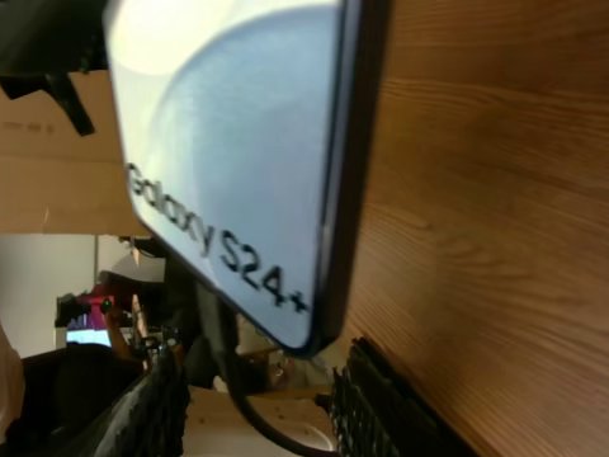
1. Lining up with the phone — what's the left/right and up/down move for the gripper (centimetres)? A rough figure will do. Answer in a sentence.
Depth aside, aligning with the phone needs a move of 0 centimetres to the left and 7 centimetres up.
